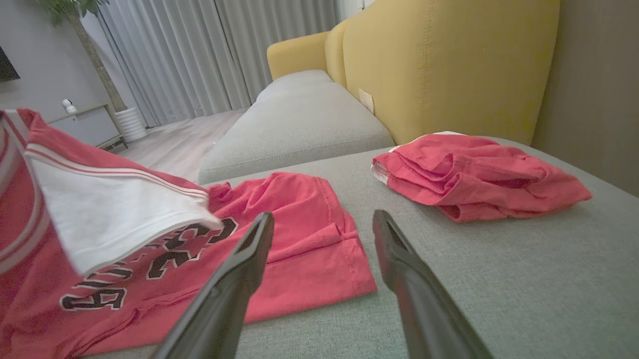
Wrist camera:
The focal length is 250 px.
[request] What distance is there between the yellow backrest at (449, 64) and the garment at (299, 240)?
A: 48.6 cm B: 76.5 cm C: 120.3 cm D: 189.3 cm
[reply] A
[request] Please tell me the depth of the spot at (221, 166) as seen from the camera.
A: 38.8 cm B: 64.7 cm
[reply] B
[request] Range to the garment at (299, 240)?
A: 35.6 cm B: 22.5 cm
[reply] B
